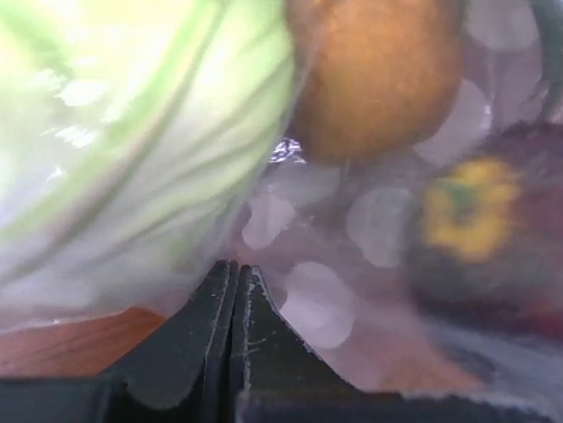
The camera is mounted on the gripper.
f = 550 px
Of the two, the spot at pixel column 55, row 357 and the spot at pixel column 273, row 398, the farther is the spot at pixel column 55, row 357.
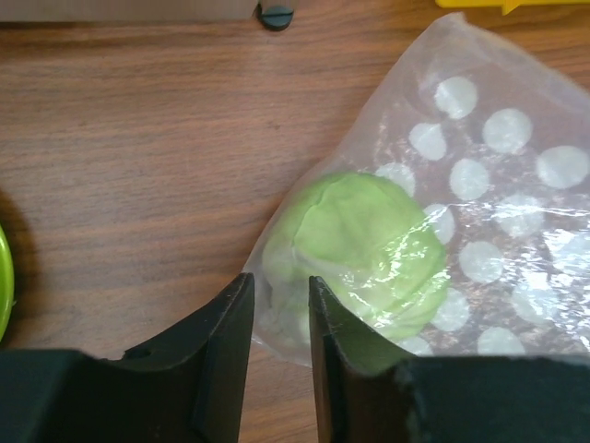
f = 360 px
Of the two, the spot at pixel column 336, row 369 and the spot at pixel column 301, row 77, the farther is the spot at pixel column 301, row 77.
